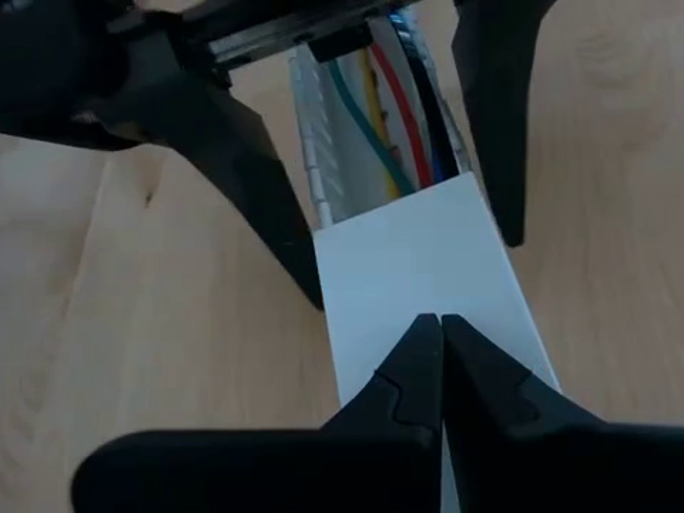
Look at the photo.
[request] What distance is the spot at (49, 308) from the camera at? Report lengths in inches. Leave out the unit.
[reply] 8.4
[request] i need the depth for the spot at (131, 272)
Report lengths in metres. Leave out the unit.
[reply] 0.201
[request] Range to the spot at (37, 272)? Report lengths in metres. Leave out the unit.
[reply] 0.223
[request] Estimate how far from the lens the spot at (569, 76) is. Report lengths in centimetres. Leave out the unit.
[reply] 15.4
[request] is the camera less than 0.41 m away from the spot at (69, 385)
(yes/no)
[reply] Yes.
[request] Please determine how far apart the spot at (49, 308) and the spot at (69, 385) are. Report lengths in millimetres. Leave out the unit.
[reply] 39
